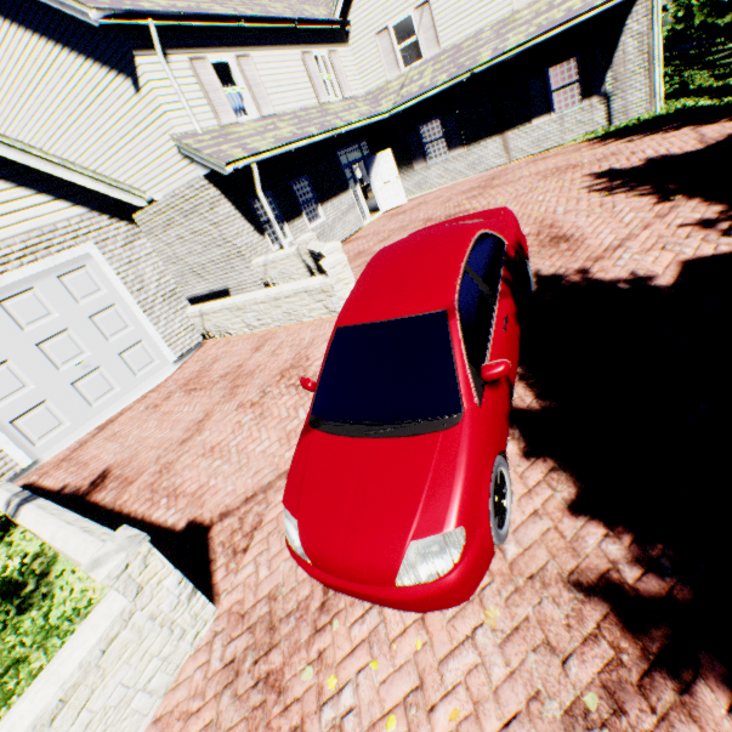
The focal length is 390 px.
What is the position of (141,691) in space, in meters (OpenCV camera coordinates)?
(-2.01, 2.92, 3.54)

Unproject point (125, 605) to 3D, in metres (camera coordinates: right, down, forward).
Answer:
(-2.10, 2.09, 3.44)

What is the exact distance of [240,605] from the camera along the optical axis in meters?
4.04

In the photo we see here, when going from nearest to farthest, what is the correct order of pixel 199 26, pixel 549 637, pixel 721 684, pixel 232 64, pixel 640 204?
pixel 721 684 → pixel 549 637 → pixel 640 204 → pixel 199 26 → pixel 232 64

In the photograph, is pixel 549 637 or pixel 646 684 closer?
pixel 646 684

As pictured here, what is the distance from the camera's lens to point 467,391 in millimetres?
3139

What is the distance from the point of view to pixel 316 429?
12.4 feet

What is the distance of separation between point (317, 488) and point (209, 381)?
547 cm

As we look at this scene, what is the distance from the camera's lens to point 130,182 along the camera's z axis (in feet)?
38.4

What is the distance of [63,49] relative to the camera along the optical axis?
9.94 metres

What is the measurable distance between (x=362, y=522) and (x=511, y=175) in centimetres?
1317

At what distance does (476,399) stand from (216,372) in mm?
6508

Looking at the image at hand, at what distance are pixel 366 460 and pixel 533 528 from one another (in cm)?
152

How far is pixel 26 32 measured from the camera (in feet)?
33.4

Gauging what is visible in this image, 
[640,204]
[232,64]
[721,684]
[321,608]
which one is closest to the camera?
[721,684]

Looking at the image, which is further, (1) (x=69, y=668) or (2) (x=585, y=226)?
(2) (x=585, y=226)

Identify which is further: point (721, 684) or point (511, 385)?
point (511, 385)

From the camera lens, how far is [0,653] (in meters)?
4.79

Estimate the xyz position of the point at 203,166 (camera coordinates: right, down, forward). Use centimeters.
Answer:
(-418, -512, 1005)

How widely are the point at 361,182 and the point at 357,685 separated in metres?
35.2

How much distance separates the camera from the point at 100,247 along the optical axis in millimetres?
8318

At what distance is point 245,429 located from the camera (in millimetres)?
5988

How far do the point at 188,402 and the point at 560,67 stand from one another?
63.9 feet
